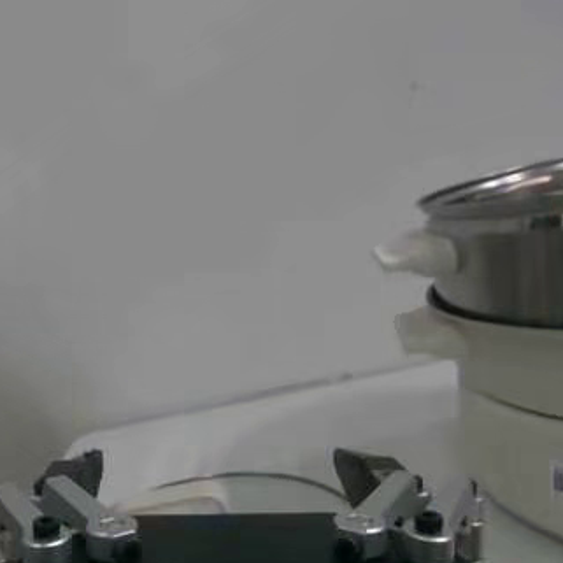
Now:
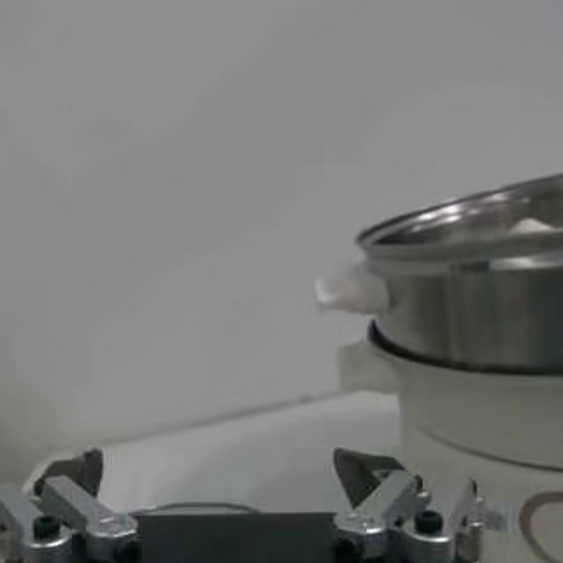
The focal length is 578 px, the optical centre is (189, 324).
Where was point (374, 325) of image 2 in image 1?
[434, 290]
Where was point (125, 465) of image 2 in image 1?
[163, 440]
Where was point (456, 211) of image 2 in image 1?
[520, 179]
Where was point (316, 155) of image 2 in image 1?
[363, 128]
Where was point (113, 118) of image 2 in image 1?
[158, 91]
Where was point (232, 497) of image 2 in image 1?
[278, 467]
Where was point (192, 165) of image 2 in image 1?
[237, 139]
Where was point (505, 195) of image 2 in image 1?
out of view
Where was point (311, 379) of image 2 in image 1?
[353, 356]
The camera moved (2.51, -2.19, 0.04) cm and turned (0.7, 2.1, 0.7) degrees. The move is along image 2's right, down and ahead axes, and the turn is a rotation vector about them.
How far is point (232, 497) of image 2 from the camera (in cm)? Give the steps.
Match in image 1: (278, 467)
Lens distortion: small
With the camera's turn undone = (278, 467) rotated by (-0.7, -2.1, -0.7) degrees = (258, 473)
Parallax in x = 258 - 232 = 26 px
Pixels from centre = 258 - 189 = 69 px
Depth = (focal length · move right - pixels from centre · move ahead) / parallax = (578 · 2.51 - 69 · 0.04) / 26 = (1450.78 - 2.76) / 26 = 1448.02 / 26 = 55.7 cm
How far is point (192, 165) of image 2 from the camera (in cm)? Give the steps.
Match in image 1: (237, 139)
Lens distortion: small
With the camera's turn undone = (237, 139) rotated by (-0.7, -2.1, -0.7) degrees = (213, 147)
Parallax in x = 213 - 192 = 21 px
Pixels from centre = 213 - 189 = 24 px
Depth = (focal length · move right - pixels from centre · move ahead) / parallax = (578 · 2.51 - 24 · 0.04) / 21 = (1450.78 - 0.96) / 21 = 1449.82 / 21 = 69.0 cm
